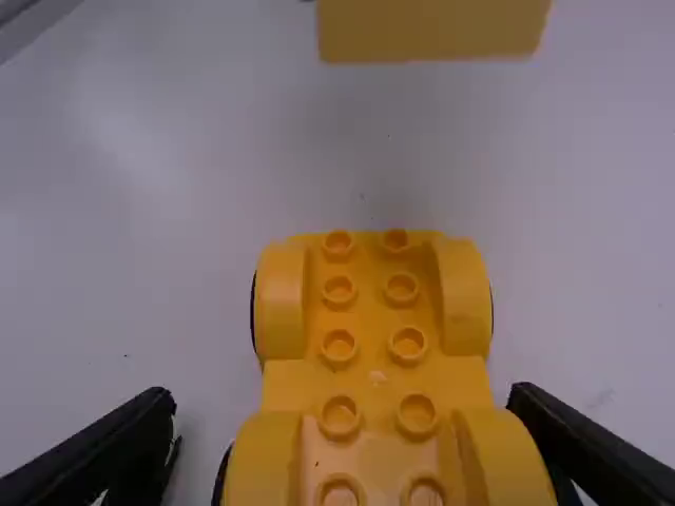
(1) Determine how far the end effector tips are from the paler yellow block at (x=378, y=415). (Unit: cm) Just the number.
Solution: 1.1
